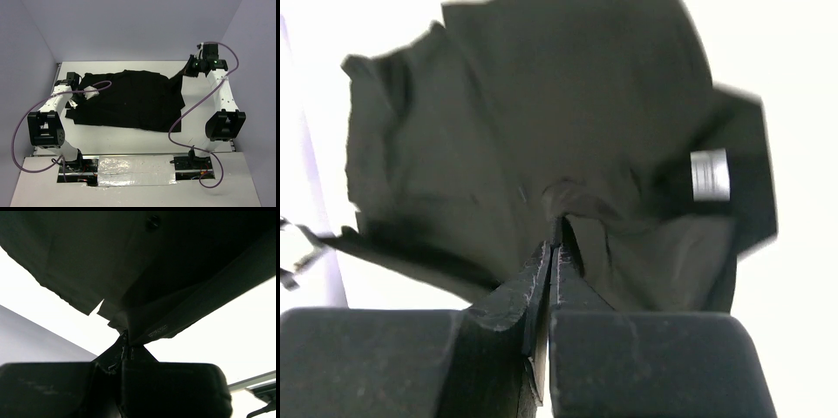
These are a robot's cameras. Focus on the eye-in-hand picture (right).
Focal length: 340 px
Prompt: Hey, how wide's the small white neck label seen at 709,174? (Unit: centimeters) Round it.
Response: 3 centimeters

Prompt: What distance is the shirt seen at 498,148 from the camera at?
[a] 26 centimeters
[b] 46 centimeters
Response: b

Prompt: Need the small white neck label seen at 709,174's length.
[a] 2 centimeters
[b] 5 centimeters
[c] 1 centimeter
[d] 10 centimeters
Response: b

